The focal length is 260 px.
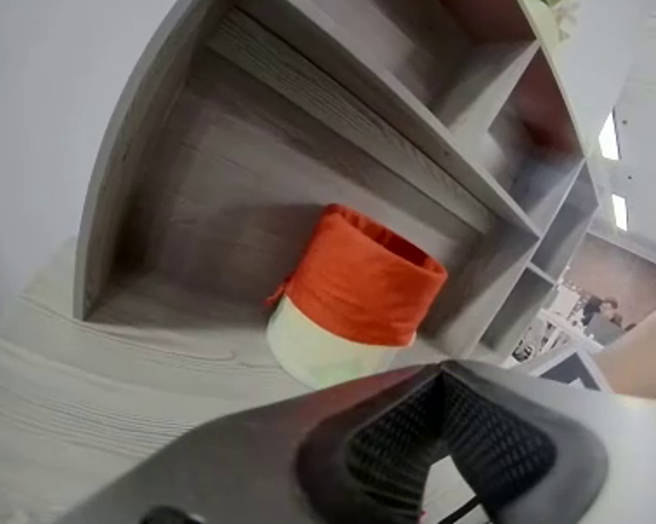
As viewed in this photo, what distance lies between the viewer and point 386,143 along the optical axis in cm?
35.4

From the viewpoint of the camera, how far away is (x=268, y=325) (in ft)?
1.284

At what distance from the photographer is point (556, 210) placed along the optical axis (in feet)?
1.272

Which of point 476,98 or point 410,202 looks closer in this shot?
point 476,98

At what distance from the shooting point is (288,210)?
38.2 centimetres

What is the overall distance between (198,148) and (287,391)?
0.297 meters

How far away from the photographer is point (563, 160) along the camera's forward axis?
0.384 m

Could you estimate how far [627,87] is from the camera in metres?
0.909

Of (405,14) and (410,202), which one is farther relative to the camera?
(410,202)

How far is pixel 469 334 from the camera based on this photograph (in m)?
0.514

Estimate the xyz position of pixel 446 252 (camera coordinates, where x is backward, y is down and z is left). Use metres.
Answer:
(-0.521, -0.018, -0.251)

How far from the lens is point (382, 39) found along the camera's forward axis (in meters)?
0.285

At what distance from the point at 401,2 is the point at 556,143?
1.415ft

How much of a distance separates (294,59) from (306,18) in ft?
0.365

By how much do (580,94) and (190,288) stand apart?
0.983 meters

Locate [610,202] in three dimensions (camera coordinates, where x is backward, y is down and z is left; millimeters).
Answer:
(-2316, -842, -4082)

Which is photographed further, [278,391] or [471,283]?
[471,283]

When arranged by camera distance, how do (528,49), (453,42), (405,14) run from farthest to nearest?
(453,42)
(405,14)
(528,49)

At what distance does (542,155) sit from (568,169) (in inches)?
3.14

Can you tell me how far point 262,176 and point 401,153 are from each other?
203 millimetres

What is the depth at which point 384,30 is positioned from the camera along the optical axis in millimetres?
279

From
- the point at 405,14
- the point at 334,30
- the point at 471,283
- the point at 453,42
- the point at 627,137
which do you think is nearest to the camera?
the point at 334,30

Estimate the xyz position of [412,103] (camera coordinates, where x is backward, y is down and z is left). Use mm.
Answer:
(-221, -157, -73)
